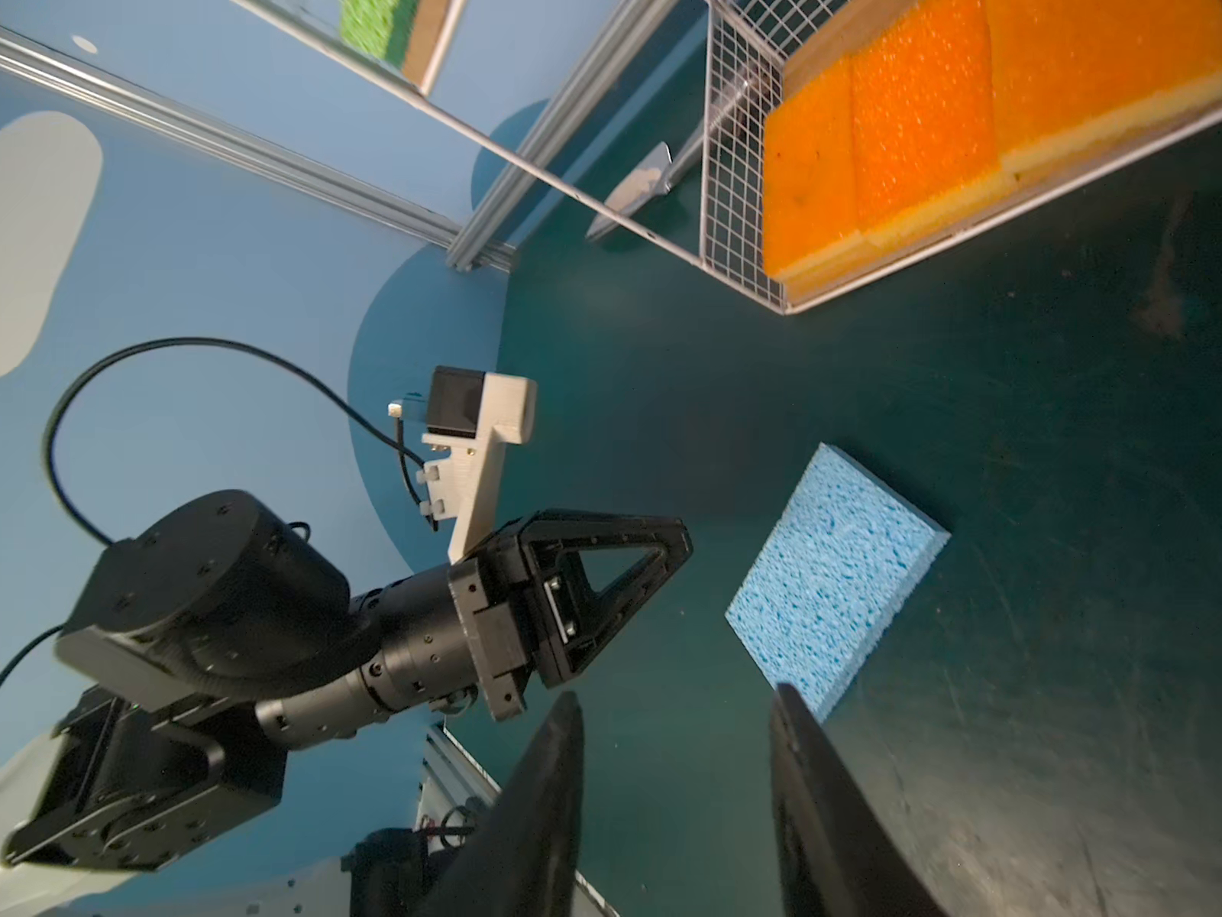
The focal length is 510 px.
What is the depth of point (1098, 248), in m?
0.22
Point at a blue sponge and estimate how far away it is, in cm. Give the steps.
Pixel: (852, 545)
Edge pixels: (762, 671), (887, 486)
Size in pixels = sqrt((887 - 762)**2 + (671 - 486)**2) = 223 px
Physical size ~ 12.3 cm
Depth = focal length * physical size / size in pixels = 510 * 12.3 / 223 = 28.1 cm
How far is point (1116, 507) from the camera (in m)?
0.20
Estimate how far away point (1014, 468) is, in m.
0.23
